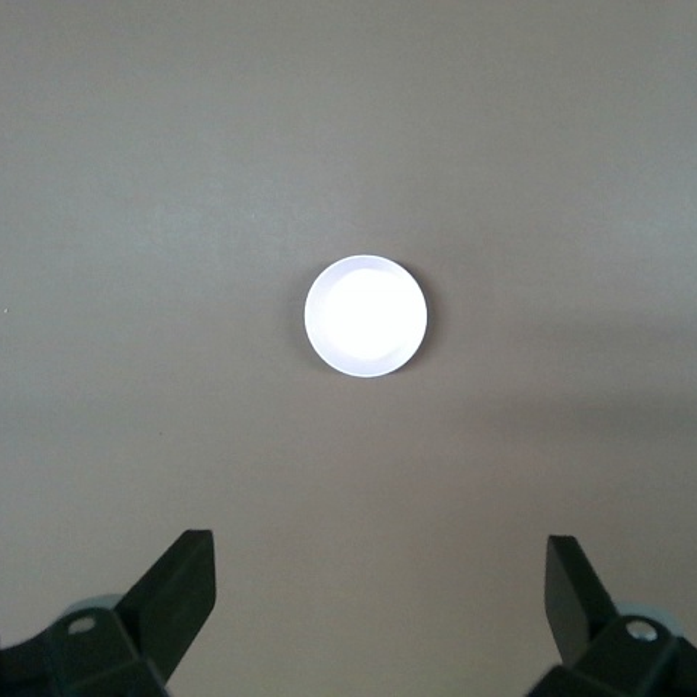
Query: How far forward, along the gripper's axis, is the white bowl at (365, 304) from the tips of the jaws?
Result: Close to 430 millimetres.
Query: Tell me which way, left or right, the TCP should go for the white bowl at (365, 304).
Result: Going by the photo, left.
